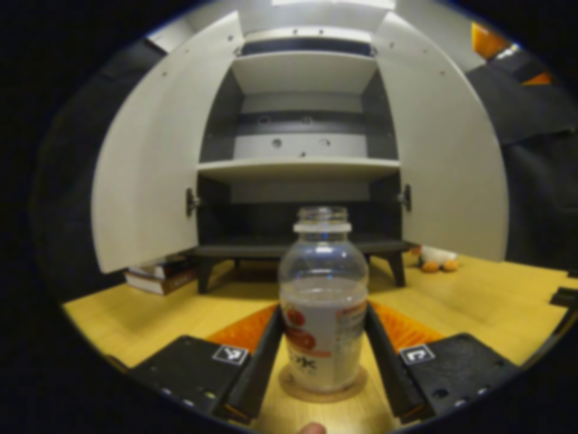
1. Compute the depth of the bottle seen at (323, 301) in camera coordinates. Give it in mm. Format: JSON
{"answer_mm": 95}
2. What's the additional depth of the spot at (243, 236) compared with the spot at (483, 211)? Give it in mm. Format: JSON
{"answer_mm": 388}
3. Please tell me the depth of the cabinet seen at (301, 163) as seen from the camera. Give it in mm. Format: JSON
{"answer_mm": 349}
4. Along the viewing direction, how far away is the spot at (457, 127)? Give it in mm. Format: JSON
{"answer_mm": 163}
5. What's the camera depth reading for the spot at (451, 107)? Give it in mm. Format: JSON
{"answer_mm": 162}
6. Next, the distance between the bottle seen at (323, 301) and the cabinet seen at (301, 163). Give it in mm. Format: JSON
{"answer_mm": 304}
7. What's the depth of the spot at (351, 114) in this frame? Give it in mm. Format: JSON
{"answer_mm": 597}
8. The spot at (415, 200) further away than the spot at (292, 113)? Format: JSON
{"answer": false}
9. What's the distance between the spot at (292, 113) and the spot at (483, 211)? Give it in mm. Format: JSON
{"answer_mm": 662}
